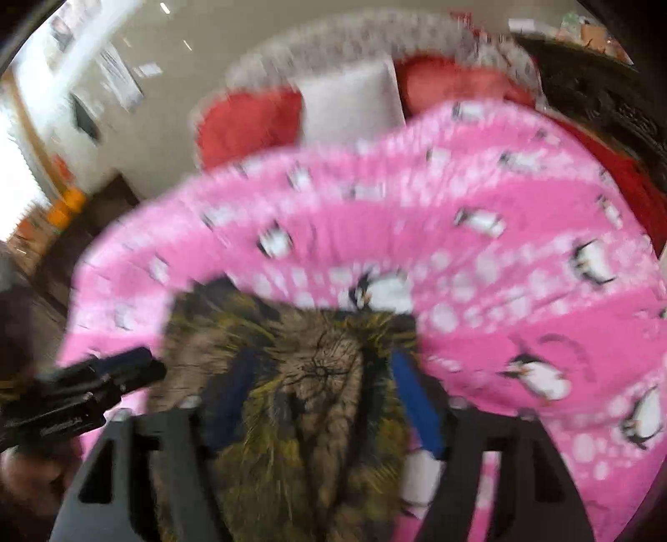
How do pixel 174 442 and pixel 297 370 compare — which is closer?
pixel 174 442

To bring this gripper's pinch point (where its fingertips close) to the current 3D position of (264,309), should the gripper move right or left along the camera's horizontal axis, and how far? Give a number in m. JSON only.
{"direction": "left", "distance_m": 0.049}

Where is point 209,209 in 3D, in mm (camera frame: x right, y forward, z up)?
(-163, 334, 108)

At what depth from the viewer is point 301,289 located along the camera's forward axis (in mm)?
211

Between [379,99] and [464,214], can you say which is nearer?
[464,214]

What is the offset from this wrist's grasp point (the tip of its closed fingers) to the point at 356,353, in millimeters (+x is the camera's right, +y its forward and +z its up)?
(21, 35, -9)

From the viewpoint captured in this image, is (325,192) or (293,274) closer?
(293,274)

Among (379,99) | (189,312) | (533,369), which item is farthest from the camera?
(379,99)

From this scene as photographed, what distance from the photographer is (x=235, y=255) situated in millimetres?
252

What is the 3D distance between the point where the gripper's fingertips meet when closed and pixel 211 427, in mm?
75

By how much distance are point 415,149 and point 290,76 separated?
0.61 meters

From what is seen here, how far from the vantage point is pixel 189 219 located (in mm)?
329

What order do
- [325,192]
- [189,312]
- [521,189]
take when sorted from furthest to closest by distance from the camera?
[325,192] → [189,312] → [521,189]

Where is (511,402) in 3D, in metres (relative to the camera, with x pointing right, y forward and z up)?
(0.122, 0.118, -0.076)

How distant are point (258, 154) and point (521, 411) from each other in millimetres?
735

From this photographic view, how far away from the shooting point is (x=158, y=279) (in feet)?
0.98

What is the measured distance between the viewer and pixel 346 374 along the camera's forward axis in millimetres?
157

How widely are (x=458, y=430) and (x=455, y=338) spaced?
0.12 meters

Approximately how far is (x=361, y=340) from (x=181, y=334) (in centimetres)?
18.4

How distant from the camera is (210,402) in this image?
73mm

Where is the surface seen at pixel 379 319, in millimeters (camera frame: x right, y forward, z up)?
(42, 181, -25)

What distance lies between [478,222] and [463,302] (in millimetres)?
71

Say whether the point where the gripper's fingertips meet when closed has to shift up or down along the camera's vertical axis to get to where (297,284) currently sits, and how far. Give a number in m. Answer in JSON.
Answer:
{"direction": "up", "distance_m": 0.036}

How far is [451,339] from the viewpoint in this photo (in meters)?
0.17

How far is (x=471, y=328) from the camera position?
16.3 centimetres

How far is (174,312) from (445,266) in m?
0.27

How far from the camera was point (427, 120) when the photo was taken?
0.30m
